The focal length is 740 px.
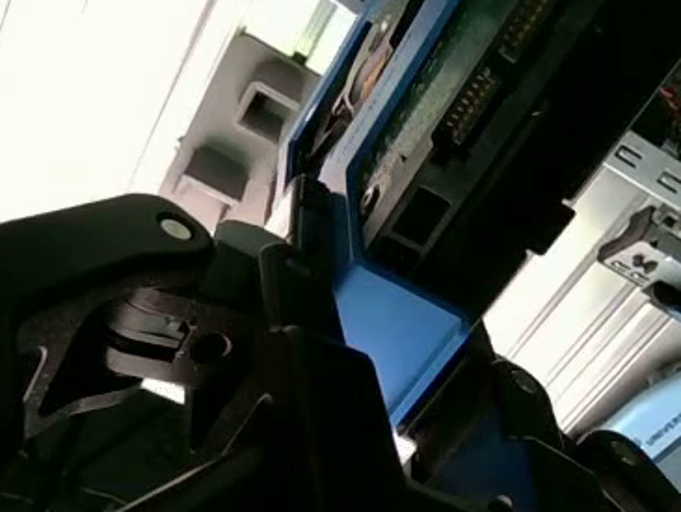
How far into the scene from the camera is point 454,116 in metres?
0.127

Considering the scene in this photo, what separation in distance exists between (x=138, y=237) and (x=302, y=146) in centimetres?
12.5

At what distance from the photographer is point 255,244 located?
0.129m

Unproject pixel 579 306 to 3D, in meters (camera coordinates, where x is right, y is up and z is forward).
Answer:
(0.172, -0.037, 0.533)

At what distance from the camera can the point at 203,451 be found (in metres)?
0.101

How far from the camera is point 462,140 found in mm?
127

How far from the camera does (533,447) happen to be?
4.10 inches

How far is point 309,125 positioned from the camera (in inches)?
9.03

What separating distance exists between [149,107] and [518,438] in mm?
401

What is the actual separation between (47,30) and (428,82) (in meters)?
0.365

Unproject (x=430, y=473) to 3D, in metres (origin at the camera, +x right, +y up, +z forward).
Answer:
(0.016, -0.038, 0.125)

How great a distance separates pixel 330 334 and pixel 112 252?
0.032 meters

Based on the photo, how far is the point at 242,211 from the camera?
48.0cm

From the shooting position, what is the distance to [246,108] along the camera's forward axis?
42.0 cm

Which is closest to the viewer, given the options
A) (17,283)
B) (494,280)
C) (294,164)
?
(17,283)

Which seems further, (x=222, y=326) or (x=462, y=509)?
(x=222, y=326)

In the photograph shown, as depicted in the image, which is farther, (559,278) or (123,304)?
(559,278)

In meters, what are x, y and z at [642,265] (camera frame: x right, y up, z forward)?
(0.149, -0.005, 0.367)

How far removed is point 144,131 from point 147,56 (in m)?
0.047

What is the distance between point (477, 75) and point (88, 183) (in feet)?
1.332

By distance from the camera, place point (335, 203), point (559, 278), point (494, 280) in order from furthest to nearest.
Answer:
point (559, 278)
point (335, 203)
point (494, 280)

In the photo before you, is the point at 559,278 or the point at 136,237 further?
the point at 559,278

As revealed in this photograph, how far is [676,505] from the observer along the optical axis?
11.5cm
